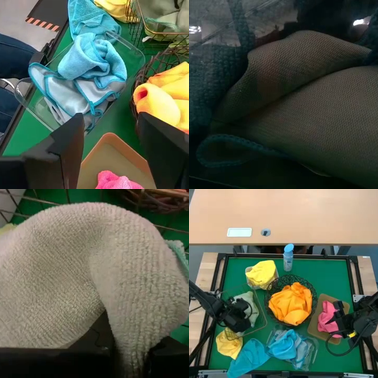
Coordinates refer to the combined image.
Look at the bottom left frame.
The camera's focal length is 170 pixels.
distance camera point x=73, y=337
9.9 cm
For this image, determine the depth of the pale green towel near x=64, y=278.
10.0 cm
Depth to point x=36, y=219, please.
9.5 cm
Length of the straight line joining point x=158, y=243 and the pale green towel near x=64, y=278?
5.4 cm
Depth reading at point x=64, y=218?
9.0 cm
